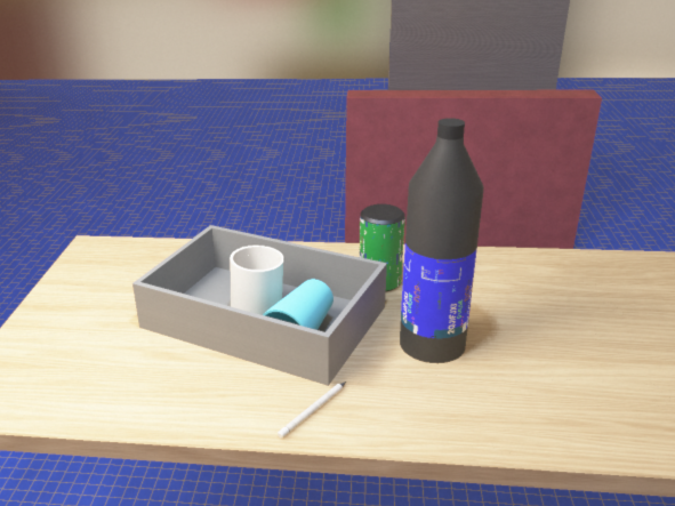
Distance, the mug @ [256, 283] to the can @ [384, 239]? 20.7 centimetres
farther from camera: the can @ [384, 239] or the spot at pixel [230, 419]? the can @ [384, 239]
distance camera the spot at pixel [173, 295] 92.3 centimetres
What's the depth of the mug @ [256, 283] in this frame? 94.3 centimetres
